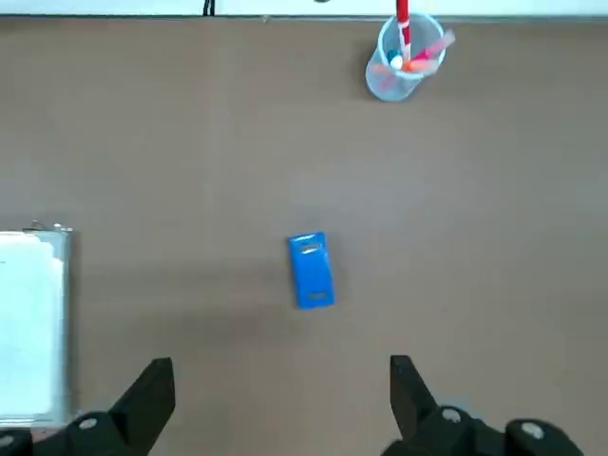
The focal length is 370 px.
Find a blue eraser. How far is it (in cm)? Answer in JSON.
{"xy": [309, 252], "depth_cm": 54.0}
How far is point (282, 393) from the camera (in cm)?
57.1
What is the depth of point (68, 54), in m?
0.565
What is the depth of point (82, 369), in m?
0.565
